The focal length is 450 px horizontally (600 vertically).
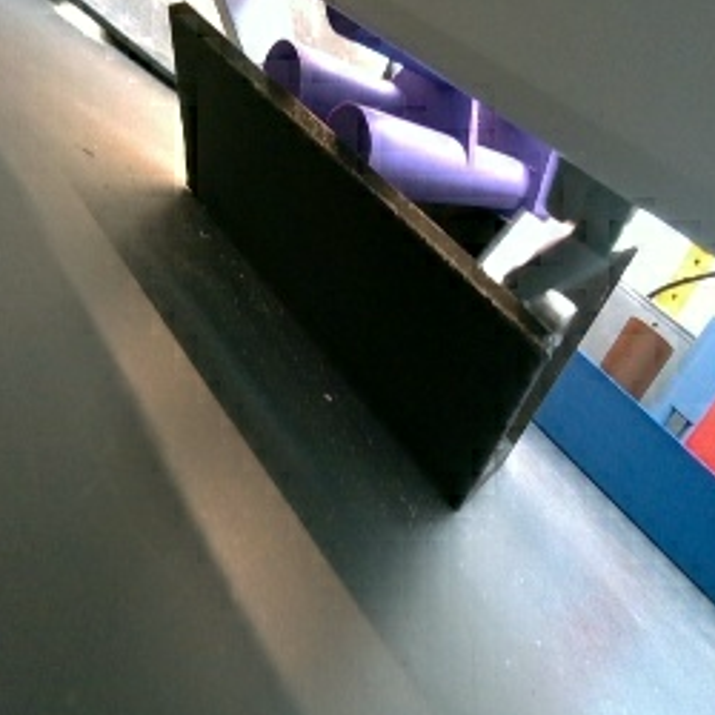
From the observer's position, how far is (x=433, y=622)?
70 mm

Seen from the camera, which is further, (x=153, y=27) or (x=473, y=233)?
(x=153, y=27)

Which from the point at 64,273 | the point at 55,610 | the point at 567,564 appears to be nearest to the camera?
the point at 55,610

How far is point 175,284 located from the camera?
0.094 meters

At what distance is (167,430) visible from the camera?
6.0 centimetres

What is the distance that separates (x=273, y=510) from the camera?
0.063 metres

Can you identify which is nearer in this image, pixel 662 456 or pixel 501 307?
pixel 501 307

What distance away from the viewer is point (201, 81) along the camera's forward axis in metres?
0.123

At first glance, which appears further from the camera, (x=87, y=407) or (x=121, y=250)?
(x=121, y=250)

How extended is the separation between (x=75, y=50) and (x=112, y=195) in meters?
0.132

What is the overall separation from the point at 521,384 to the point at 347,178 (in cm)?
4.7

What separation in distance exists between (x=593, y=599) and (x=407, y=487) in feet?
0.240

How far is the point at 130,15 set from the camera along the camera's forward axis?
0.275m

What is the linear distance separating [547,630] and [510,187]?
0.119m

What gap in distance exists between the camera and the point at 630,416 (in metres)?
0.304

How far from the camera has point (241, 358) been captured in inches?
3.56

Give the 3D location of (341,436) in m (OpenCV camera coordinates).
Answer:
(-0.003, 0.013, 0.096)

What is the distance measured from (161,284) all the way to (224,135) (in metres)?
0.050

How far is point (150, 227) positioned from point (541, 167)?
14.9cm

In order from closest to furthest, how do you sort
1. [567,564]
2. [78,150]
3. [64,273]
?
[64,273]
[78,150]
[567,564]

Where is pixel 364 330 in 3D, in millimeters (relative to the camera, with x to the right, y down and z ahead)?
(2, -5, 108)

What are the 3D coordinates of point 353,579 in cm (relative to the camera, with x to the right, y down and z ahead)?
(-0.1, 2.4, 6.4)

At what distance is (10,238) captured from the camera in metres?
0.067
